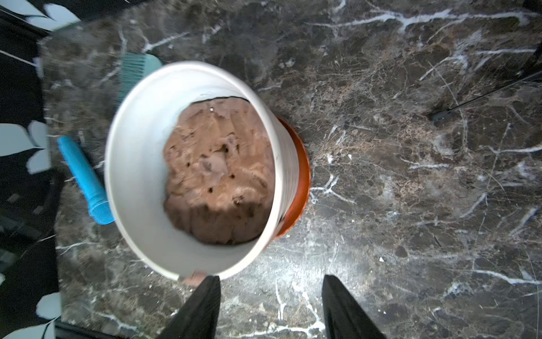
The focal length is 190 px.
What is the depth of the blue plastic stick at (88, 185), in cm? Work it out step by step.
Actual span ≈ 23.1 cm
Edge pixels: (66, 136), (106, 224)
Apparent span = √((106 − 66)² + (224 − 136)²) = 97 px
Depth = focal length × actual span ÷ apparent span = 190 × 23.1 ÷ 97 = 45.2 cm
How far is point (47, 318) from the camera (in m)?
0.51
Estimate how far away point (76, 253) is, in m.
0.49
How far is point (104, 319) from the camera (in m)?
0.47
